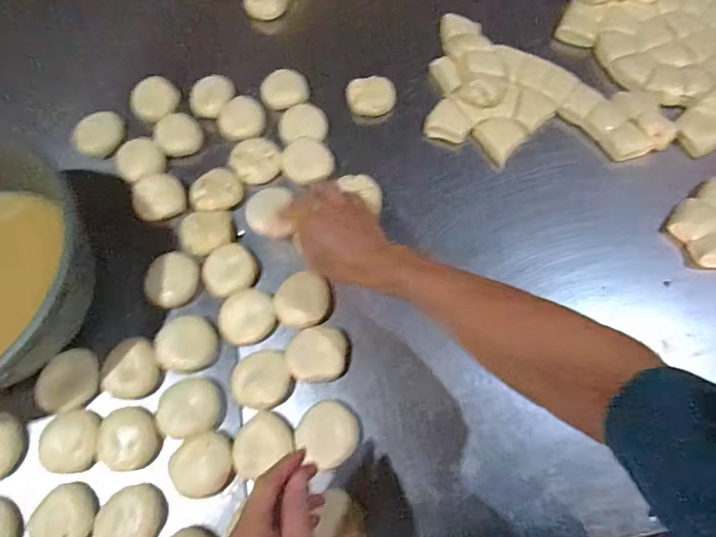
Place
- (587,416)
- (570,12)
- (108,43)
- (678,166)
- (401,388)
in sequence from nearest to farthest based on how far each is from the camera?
(587,416) < (401,388) < (678,166) < (570,12) < (108,43)

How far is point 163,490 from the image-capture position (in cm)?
50.4

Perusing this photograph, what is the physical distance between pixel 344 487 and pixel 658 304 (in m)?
0.42

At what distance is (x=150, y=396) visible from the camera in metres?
0.53

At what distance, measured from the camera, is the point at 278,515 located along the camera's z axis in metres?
0.37

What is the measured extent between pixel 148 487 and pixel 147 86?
52.0 centimetres

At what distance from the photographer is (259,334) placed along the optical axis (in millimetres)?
544

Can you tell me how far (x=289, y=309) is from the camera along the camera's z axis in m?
0.55

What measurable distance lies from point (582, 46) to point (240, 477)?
75.0 centimetres

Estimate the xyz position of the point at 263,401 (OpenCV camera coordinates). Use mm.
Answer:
(-104, 145, 527)

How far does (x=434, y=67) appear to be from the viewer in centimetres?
67.5

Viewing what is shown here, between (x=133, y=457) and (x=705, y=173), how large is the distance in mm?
765

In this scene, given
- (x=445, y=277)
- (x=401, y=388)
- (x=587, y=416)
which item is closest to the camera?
(x=587, y=416)

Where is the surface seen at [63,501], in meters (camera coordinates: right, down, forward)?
(-0.298, 0.236, 0.492)

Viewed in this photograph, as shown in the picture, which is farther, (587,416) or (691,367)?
(691,367)

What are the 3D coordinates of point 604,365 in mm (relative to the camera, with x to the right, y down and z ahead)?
(170, 67, 331)

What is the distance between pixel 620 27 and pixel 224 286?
0.69m

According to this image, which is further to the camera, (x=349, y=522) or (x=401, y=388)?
(x=401, y=388)

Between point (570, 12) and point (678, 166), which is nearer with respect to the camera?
point (678, 166)

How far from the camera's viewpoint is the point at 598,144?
646 millimetres

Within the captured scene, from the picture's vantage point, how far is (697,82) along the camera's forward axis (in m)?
0.67

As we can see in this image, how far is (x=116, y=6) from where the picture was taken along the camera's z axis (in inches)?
31.67

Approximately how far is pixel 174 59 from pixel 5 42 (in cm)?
25.2
